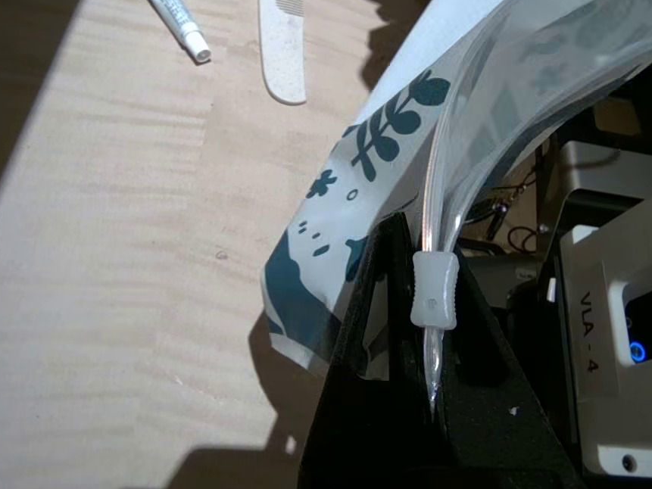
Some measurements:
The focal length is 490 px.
**Would the point at (x=226, y=331) be more than 40 cm from the camera in this shot? Return JSON.**
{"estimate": false}

**How far does the point at (x=22, y=123) lie from the point of view of this shot (centimetres)? Return JSON.**
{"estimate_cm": 24}

**Depth to the point at (x=23, y=481), please. In centimetres, please. Return JSON.**
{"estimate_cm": 19}

**Find the distance between the point at (x=186, y=286) and the camera. In centimetres, please. Return JSON.**
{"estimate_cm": 22}

